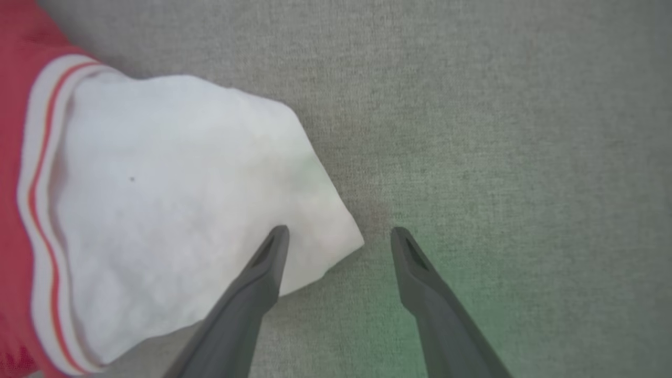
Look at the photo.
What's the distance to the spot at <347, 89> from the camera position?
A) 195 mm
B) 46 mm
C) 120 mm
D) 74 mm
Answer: C
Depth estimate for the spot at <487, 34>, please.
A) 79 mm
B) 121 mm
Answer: B
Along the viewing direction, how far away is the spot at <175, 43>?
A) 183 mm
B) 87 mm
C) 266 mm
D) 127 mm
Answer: D
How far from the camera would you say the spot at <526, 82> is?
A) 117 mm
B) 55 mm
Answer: A
